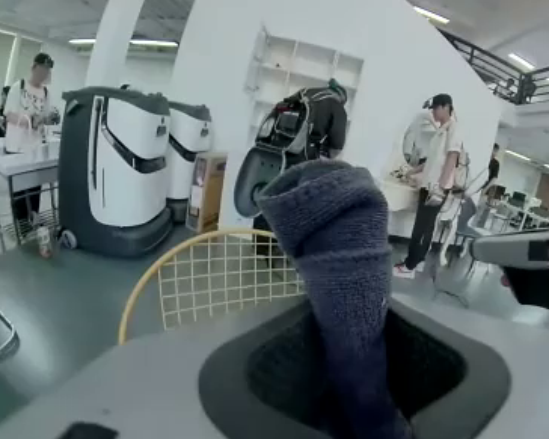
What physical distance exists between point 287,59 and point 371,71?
2.911 feet

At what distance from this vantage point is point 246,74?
1814 mm

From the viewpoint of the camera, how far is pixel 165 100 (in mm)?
1547

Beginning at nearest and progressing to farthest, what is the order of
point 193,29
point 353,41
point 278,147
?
point 278,147 → point 353,41 → point 193,29

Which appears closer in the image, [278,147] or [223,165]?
[278,147]

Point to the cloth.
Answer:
(344, 290)

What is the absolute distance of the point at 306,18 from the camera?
182.3cm

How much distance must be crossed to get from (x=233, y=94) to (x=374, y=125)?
1.553 meters

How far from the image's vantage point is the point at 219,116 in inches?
94.06

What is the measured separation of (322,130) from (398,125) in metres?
1.187

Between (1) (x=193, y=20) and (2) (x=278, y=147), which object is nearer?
(2) (x=278, y=147)

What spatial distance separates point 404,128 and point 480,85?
1.212 meters

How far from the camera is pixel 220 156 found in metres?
2.078

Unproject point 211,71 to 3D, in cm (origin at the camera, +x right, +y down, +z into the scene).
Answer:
(-78.3, -158.4, 228.9)

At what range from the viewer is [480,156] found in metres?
1.891

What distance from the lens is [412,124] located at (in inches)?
77.11

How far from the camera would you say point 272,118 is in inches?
57.23

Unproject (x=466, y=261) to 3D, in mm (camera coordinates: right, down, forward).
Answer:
(2164, 594, 2051)
